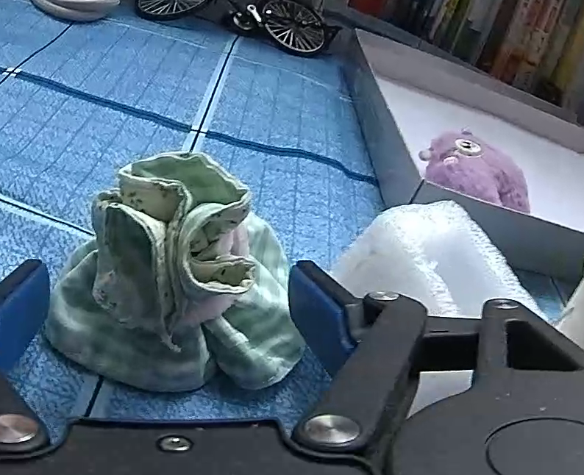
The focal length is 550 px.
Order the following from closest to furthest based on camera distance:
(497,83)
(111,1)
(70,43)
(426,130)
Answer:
(70,43), (111,1), (426,130), (497,83)

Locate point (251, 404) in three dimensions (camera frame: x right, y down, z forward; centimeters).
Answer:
(-1.1, 5.4, 17.2)

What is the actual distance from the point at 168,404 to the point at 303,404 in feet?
0.148

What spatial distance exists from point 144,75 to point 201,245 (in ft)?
0.697

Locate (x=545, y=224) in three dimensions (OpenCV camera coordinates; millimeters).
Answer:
(133, -1, 267)

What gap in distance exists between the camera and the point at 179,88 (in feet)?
1.014

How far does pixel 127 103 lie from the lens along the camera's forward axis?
28.1 centimetres

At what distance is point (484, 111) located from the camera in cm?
47.2

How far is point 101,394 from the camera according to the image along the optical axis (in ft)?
0.504

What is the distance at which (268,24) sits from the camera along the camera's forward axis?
43.9cm

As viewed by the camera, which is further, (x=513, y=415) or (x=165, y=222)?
(x=165, y=222)

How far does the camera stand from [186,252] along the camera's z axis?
0.420 feet

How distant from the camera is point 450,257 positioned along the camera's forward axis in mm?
163

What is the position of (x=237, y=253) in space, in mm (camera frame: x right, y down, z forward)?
(-14, 4, 140)

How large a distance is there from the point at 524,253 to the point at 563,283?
4.1cm

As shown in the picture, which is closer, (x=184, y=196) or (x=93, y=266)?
(x=184, y=196)

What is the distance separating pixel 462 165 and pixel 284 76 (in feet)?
0.482

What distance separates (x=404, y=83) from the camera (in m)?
0.450

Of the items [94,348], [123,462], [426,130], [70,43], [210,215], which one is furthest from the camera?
[426,130]

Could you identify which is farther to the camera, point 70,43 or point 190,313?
point 70,43

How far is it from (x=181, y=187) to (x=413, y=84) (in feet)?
1.205

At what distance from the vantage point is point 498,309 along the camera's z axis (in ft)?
0.341

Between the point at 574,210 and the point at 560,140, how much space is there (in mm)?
142
